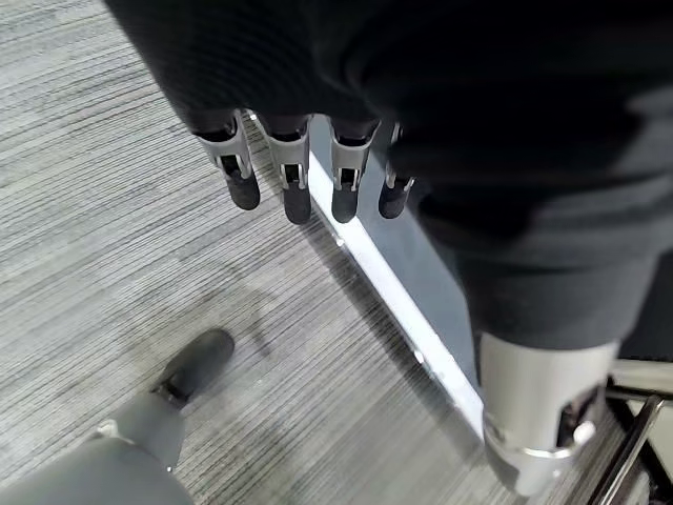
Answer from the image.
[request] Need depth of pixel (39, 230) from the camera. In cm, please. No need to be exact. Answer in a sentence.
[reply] The camera is separated from pixel (39, 230) by 45 centimetres.
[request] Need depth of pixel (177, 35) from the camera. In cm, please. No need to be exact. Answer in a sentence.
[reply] The camera is separated from pixel (177, 35) by 6 centimetres.
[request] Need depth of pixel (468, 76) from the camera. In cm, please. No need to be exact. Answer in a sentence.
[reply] The camera is separated from pixel (468, 76) by 5 centimetres.
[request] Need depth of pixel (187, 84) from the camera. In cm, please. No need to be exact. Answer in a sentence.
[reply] The camera is separated from pixel (187, 84) by 7 centimetres.
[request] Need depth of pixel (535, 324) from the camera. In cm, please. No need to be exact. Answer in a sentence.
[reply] The camera is separated from pixel (535, 324) by 6 centimetres.
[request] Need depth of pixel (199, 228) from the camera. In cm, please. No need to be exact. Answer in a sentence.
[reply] The camera is separated from pixel (199, 228) by 51 centimetres.
